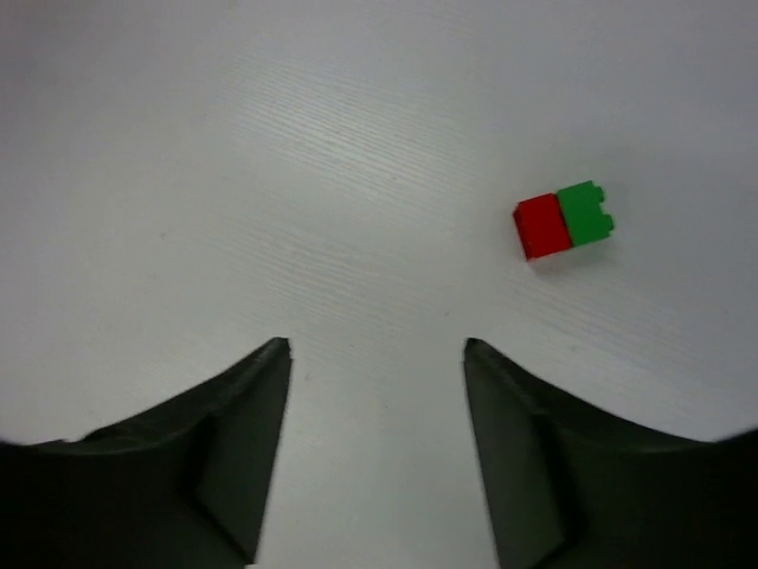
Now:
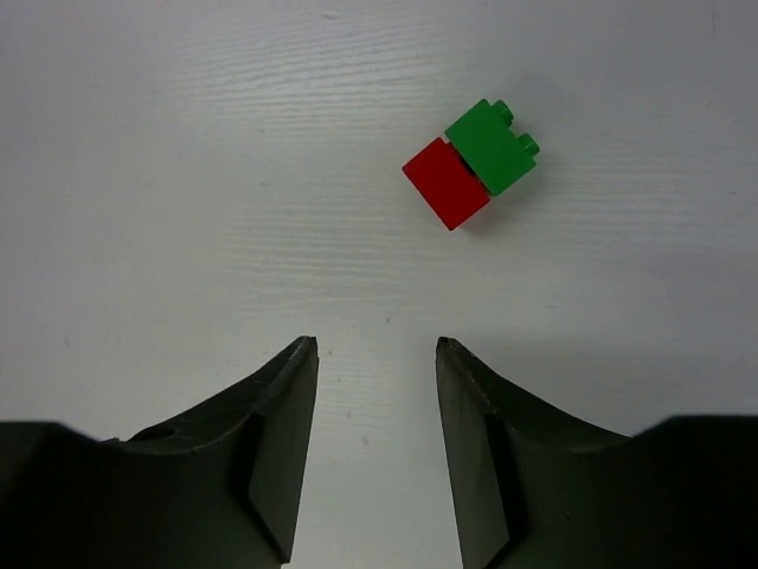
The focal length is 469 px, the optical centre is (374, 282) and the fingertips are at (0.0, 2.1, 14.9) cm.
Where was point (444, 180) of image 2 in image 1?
[543, 221]
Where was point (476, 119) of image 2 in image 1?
[580, 191]
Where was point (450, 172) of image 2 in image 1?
[551, 218]
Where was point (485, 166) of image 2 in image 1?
[574, 224]
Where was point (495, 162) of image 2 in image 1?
[582, 224]
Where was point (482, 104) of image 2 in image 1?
[588, 184]
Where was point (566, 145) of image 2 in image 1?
[625, 238]
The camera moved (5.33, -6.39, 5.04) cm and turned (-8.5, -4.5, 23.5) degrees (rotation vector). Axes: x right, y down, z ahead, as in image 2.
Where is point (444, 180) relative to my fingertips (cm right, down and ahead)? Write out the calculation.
Same point in image 1: (543, 221)
Lens distortion: small
With the camera's turn undone = (543, 221) rotated by (8.5, 4.5, -23.5) degrees = (537, 71)
Shift in y = 71 - 180 = -109 px
Pixels from centre = 71 - 282 = -211 px
Depth = (focal length * move down - pixels from centre * move ahead) / shift = (469 * (-6.39) - (-211) * 5.04) / (-109) = (-2996.91 - (-1063.44)) / (-109) = -1933.47 / (-109) = 17.7 cm
Right of the camera = (x - centre x) * depth / focal length = (444 - 374) * 17.7 / 469 = 2.6 cm
Down from the camera = (y - centre y) * depth / focal length = (180 - 282) * 17.7 / 469 = -3.8 cm
Offset = (right, down, depth) - fingertips = (2.6, -3.8, 17.7) - (0.0, 2.1, 14.9) = (2.6, -5.9, 2.8) cm
Would the fingertips close on that exact spot? no
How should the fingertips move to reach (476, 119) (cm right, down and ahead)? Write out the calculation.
Same point in image 1: (580, 191)
Lens distortion: small
With the camera's turn undone = (580, 191) rotated by (8.5, 4.5, -23.5) degrees = (563, 22)
Shift in y = 22 - 119 = -97 px
Pixels from centre = 22 - 282 = -260 px
Depth = (focal length * move down - pixels from centre * move ahead) / shift = (469 * (-6.39) - (-260) * 5.04) / (-97) = (-2996.91 - (-1310.4)) / (-97) = -1686.51 / (-97) = 17.4 cm
Right of the camera = (x - centre x) * depth / focal length = (476 - 374) * 17.4 / 469 = 3.8 cm
Down from the camera = (y - centre y) * depth / focal length = (119 - 282) * 17.4 / 469 = -6.0 cm
Offset = (right, down, depth) - fingertips = (3.8, -6.0, 17.4) - (0.0, 2.1, 14.9) = (3.8, -8.1, 2.5) cm
Would the fingertips close on that exact spot? no
